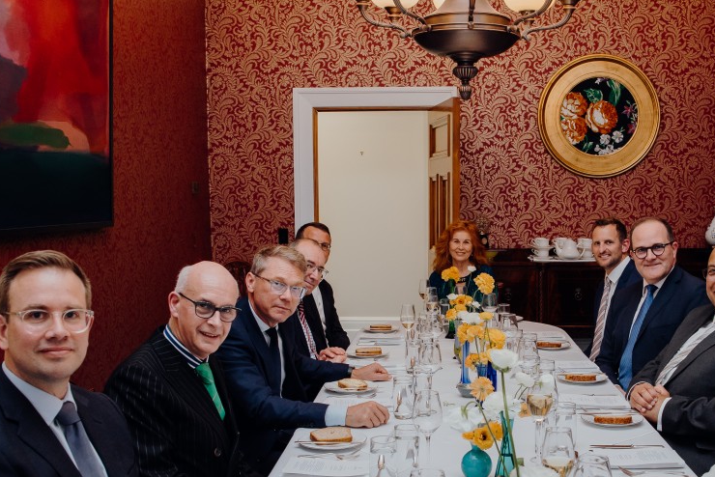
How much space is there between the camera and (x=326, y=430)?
8.90 feet

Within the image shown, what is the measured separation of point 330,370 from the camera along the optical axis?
400 cm

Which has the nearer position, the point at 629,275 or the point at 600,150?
the point at 629,275

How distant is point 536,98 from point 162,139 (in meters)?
2.75

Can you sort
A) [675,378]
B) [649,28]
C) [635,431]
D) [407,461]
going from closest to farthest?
[407,461] < [635,431] < [675,378] < [649,28]

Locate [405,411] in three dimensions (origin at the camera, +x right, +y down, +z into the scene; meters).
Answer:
(0.13, 0.48, 2.51)

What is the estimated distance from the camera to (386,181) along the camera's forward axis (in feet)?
31.6

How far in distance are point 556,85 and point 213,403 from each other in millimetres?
4904

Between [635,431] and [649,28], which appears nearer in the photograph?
[635,431]

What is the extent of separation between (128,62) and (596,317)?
122 inches

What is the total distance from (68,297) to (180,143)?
4624 mm

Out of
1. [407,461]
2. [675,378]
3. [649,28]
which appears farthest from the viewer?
[649,28]

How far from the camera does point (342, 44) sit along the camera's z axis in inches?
277

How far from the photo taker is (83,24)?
4666 millimetres

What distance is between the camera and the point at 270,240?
7167 millimetres

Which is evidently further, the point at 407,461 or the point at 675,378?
the point at 675,378

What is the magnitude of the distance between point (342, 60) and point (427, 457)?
4958mm

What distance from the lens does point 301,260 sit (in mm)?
3499

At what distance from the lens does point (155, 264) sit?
5918mm

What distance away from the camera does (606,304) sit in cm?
503

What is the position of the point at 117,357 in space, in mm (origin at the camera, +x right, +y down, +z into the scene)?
(-1325, 670, 5248)

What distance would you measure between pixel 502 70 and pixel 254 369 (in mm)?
4299

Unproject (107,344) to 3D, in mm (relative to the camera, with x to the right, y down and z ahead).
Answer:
(-1338, 578, 5107)
